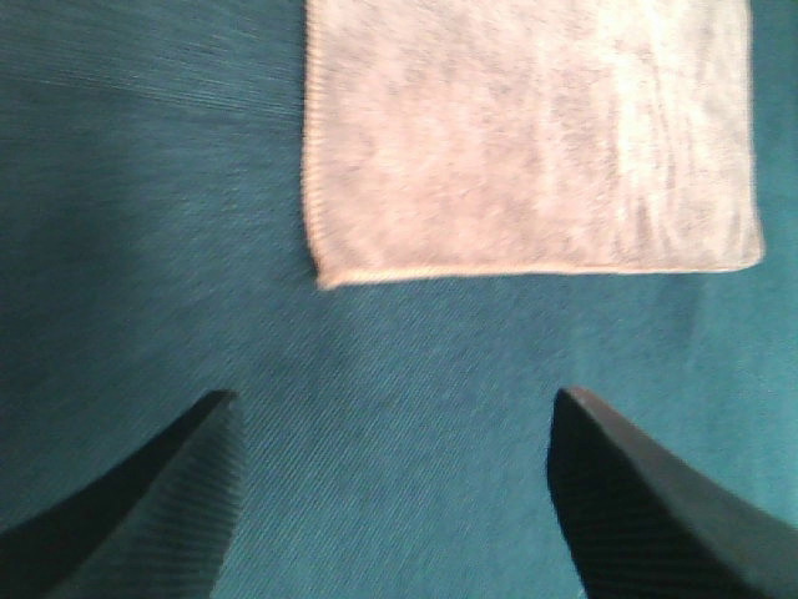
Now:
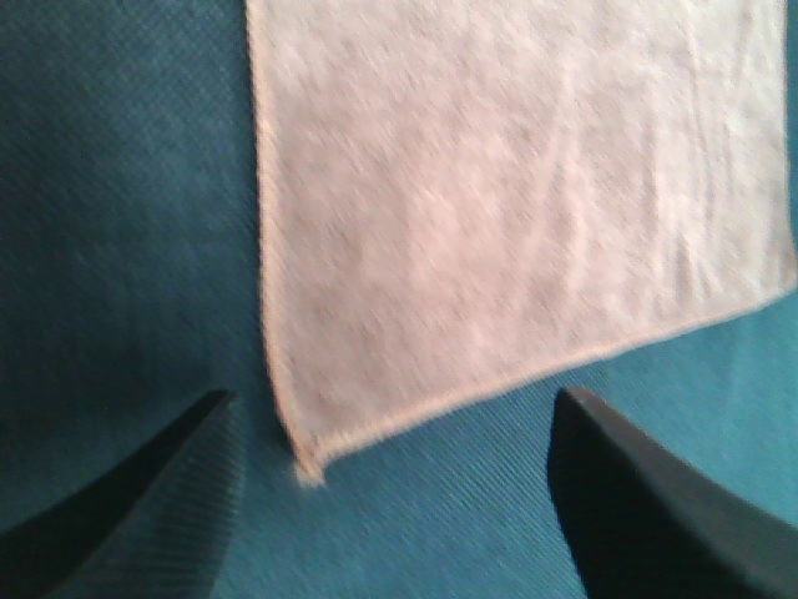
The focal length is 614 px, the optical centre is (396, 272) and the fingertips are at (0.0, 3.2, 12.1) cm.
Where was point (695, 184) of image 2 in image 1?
[656, 157]
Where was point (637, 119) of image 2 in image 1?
[603, 96]
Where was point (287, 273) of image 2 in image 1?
[322, 151]
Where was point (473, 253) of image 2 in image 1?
[460, 169]
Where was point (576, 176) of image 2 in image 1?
[547, 130]
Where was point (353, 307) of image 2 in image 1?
[368, 185]
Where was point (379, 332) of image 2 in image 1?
[386, 207]
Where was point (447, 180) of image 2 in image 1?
[441, 112]
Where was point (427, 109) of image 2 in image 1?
[428, 60]
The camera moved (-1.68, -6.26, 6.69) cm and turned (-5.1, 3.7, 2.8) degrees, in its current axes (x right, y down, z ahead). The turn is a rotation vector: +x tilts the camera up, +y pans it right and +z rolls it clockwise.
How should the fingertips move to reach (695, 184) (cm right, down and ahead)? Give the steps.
In image 1: (656, 157)
Lens distortion: small
Without the rotation = (656, 157) rotated by (5.1, -3.7, -2.8) degrees = (608, 91)
Shift in y = 91 − 184 = -93 px
Pixels from centre = 91 − 272 = -181 px
Depth = (focal length × move down − pixels from centre × move ahead) ÷ shift = (614 × (-6.26) − (-181) × 6.69) ÷ (-93) = (-3843.64 − (-1210.89)) ÷ (-93) = -2632.75 ÷ (-93) = 28.3 cm
Right of the camera ≈ 13.6 cm
Down from the camera ≈ -4.0 cm
Offset = (right, down, depth) − fingertips = (13.6, -4.0, 28.3) − (0.0, 3.2, 12.1) = (13.6, -7.2, 16.2) cm
Between the fingers? no
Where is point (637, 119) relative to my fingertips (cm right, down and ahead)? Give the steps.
In image 1: (603, 96)
Lens distortion: small
Without the rotation = (603, 96) rotated by (5.1, -3.7, -2.8) degrees = (555, 30)
Shift in y = 30 − 119 = -89 px
Pixels from centre = 30 − 272 = -242 px
Depth = (focal length × move down − pixels from centre × move ahead) ÷ shift = (614 × (-6.26) − (-242) × 6.69) ÷ (-89) = (-3843.64 − (-1618.98)) ÷ (-89) = -2224.66 ÷ (-89) = 25.0 cm
Right of the camera = (x − centre x) × depth ÷ focal length = (637 − 396) × 25.0 ÷ 614 = 9.8 cm
Down from the camera = (y − centre y) × depth ÷ focal length = (119 − 272) × 25.0 ÷ 614 = -6.2 cm
Offset = (right, down, depth) − fingertips = (9.8, -6.2, 25.0) − (0.0, 3.2, 12.1) = (9.8, -9.4, 12.9) cm
Between the fingers? no
